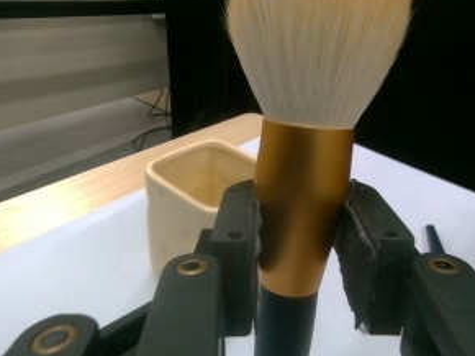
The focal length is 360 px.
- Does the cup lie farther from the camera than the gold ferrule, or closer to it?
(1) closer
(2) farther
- 2
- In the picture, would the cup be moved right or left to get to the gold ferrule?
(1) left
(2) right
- 2
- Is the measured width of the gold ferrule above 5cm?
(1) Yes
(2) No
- 2
